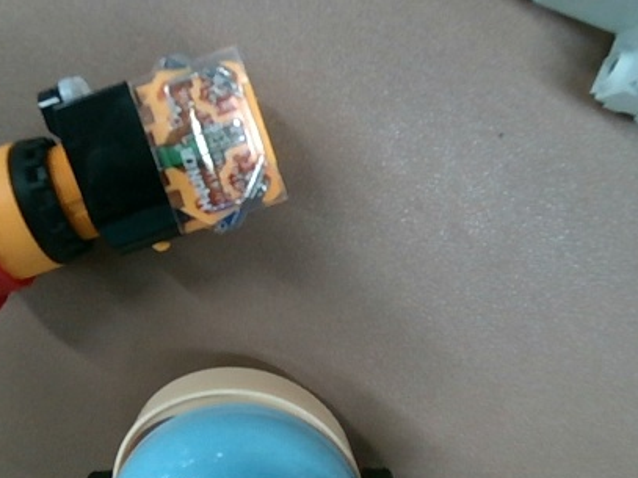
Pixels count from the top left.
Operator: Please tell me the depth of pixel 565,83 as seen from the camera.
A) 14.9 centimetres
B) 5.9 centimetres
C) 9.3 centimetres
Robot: A
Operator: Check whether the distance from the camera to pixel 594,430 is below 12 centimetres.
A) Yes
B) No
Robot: B
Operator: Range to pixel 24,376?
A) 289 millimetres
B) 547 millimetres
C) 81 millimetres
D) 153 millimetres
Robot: D
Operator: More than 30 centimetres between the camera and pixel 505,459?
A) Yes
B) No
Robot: B
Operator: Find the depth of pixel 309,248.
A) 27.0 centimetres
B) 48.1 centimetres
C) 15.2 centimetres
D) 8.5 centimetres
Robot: C
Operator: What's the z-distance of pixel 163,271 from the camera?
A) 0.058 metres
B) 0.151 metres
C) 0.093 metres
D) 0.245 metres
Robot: B
